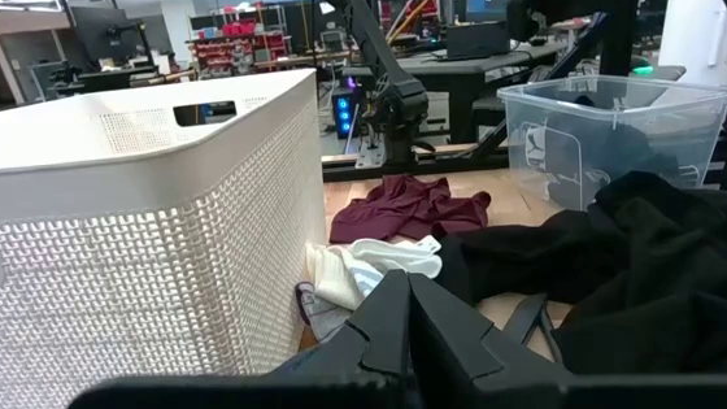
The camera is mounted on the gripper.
Estimate how far the spot at pixel (242, 327) lies from the spot at pixel (223, 277) in the physical scene.
(A) 40.2 cm
(B) 8.3 cm
(C) 3.8 cm
(D) 18.3 cm
Answer: (C) 3.8 cm
Which of the spot at pixel (583, 236) and the spot at pixel (99, 251) is at the front, depth-wise?
(A) the spot at pixel (583, 236)
(B) the spot at pixel (99, 251)
Answer: (B) the spot at pixel (99, 251)
In three-dimensional space, how far apart are the spot at pixel (583, 236) and the spot at pixel (184, 339)?
(A) 33.9 cm
(B) 19.5 cm
Answer: (A) 33.9 cm
How much distance separates the camera from the spot at pixel (223, 277)?
(A) 20.7 cm
(B) 6.8 cm
(C) 11.9 cm
(D) 3.9 cm
Answer: (A) 20.7 cm
Let me know the depth of the spot at pixel (20, 286).
(A) 31.7 cm
(B) 11.5 cm
(C) 7.0 cm
(D) 19.1 cm
Answer: (D) 19.1 cm
Given the spot at pixel (628, 323) and the spot at pixel (184, 339), return the one farther from the camera.
(A) the spot at pixel (184, 339)
(B) the spot at pixel (628, 323)
Answer: (B) the spot at pixel (628, 323)
